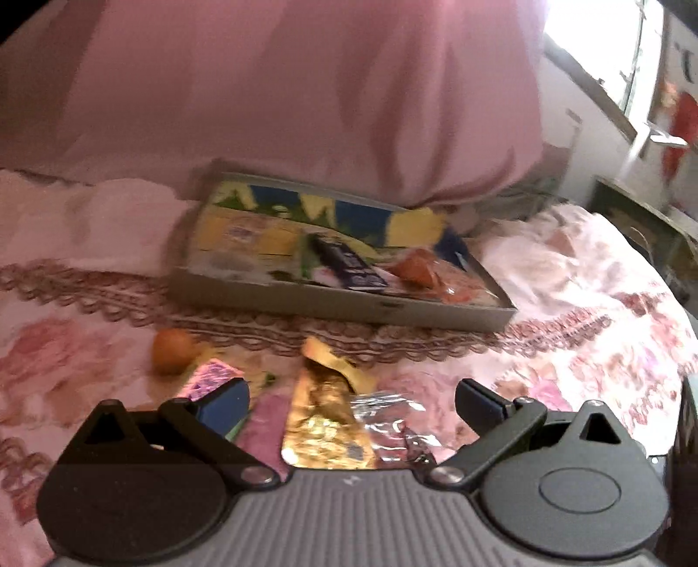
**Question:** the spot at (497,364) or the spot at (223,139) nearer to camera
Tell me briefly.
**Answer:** The spot at (497,364) is nearer the lens.

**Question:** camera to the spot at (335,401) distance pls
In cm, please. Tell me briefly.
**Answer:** Around 22.1 cm.

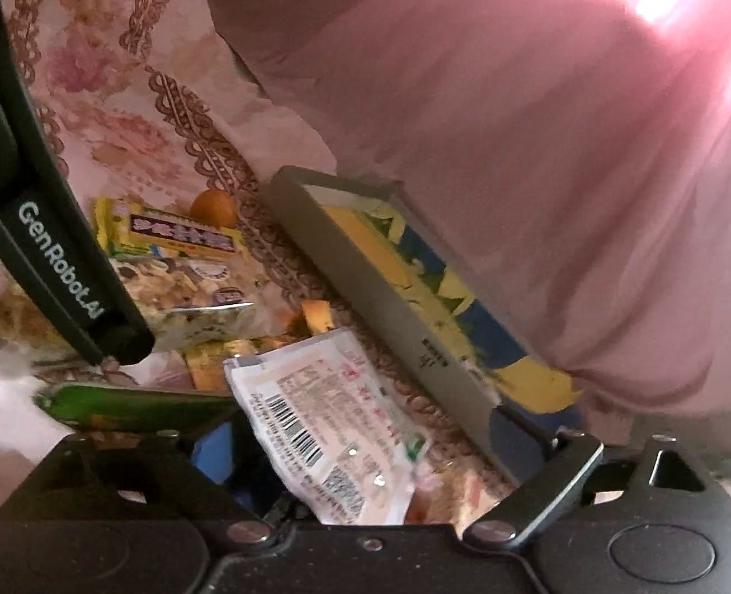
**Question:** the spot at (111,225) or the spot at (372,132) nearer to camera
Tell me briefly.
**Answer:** The spot at (111,225) is nearer the lens.

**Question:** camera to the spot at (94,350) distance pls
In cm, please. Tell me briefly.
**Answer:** Around 10.9 cm.

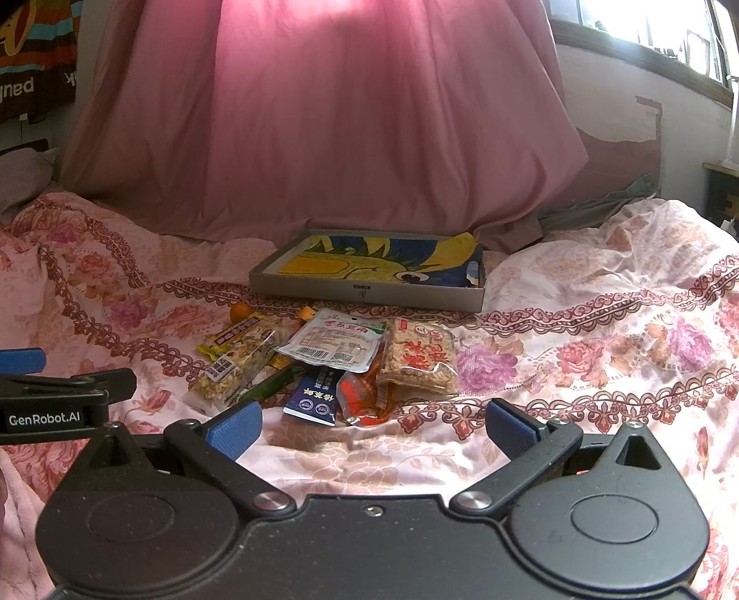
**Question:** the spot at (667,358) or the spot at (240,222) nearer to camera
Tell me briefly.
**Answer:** The spot at (667,358) is nearer the lens.

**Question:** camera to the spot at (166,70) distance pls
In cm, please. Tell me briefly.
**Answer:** Around 64.2 cm.

